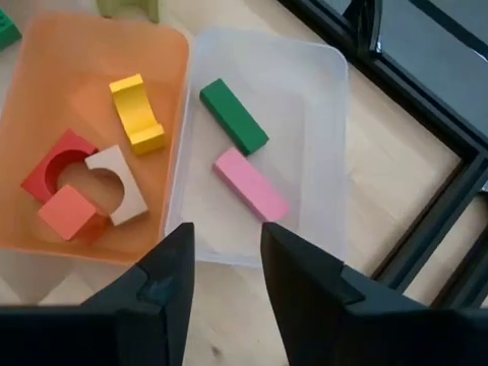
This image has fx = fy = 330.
Which direction, right or left from the camera's perspective, does the pink block located at x=243, y=178 travel if someone pushes it directly away from the yellow arched block located at x=143, y=130?
Right
From the camera's view, which side of the yellow arched block located at x=143, y=130 should you push, right or left, to slide it away from the pink block located at x=243, y=178?
Right
